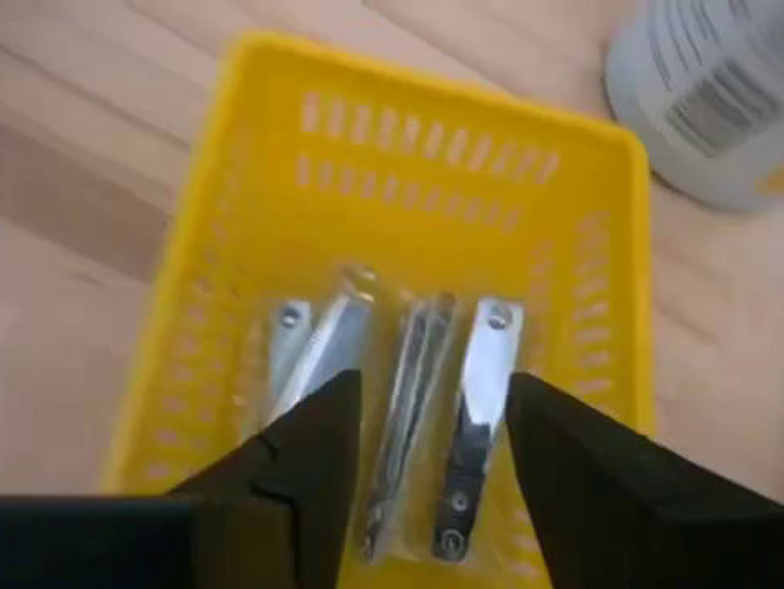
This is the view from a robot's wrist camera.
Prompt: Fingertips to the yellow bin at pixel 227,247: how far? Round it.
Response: It's 0.07 metres.

